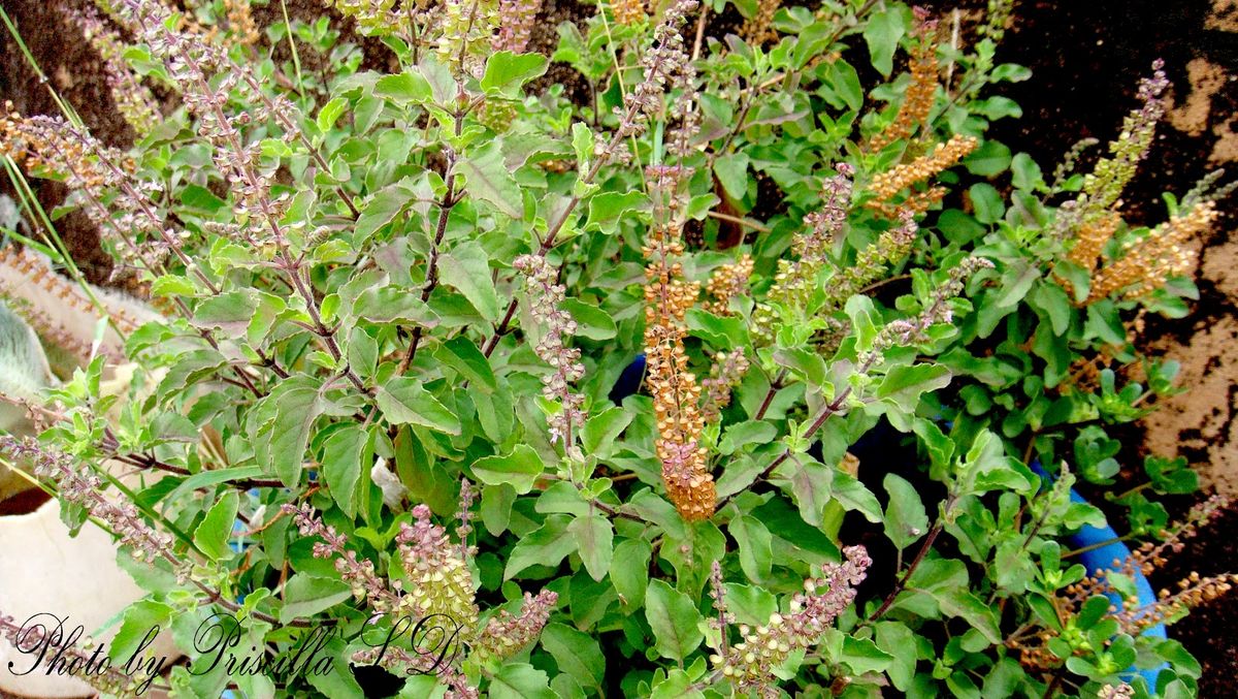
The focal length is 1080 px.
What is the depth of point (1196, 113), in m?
0.660
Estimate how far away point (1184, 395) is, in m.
0.702
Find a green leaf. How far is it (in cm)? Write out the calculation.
Position in the image: (291, 426)
Edge pixels: (284, 483), (299, 381)
Size in pixels = √((299 - 284)² + (483 - 381)²) = 103 px
True size ≈ 4.0 cm
Distance = focal length × true size / size in pixels = 1080 × 4.0 / 103 = 41.9 cm
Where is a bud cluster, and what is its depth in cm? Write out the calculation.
Position in the image: (673, 354)
Edge pixels: (657, 166), (687, 518)
Size in pixels = √((687 - 657)² + (518 - 166)²) = 353 px
True size ≈ 14.9 cm
Distance = focal length × true size / size in pixels = 1080 × 14.9 / 353 = 45.6 cm
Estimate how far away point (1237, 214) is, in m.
0.658
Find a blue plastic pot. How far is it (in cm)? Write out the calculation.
Position in the image: (1106, 562)
Edge pixels: (1034, 459), (1163, 668)
Size in pixels = √((1163 - 1034)² + (668 - 459)²) = 246 px
True size ≈ 13.9 cm
Distance = focal length × true size / size in pixels = 1080 × 13.9 / 246 = 61.0 cm
